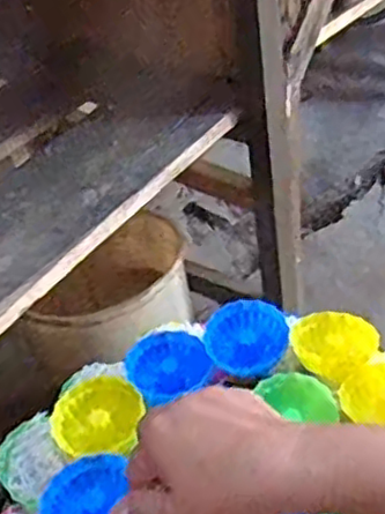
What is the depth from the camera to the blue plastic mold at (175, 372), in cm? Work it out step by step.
Edge pixels: (126, 379), (204, 345)
Real size across the view ≈ 6.3 cm
Apparent size = √((204 - 126)² + (379 - 345)²) = 85 px
Focal length ≈ 760 px
Distance = focal length × real size / apparent size = 760 × 6.3 / 85 = 56.3 cm
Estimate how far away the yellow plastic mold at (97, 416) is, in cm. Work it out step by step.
Edge pixels: (50, 416), (143, 415)
Real size across the view ≈ 6.5 cm
Apparent size = √((143 - 50)² + (416 - 415)²) = 93 px
Distance = focal length × real size / apparent size = 760 × 6.5 / 93 = 53.1 cm
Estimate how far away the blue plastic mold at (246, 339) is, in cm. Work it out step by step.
Edge pixels: (202, 338), (289, 338)
Real size across the view ≈ 6.5 cm
Apparent size = 289 - 202 = 87 px
Distance = focal length × real size / apparent size = 760 × 6.5 / 87 = 56.8 cm
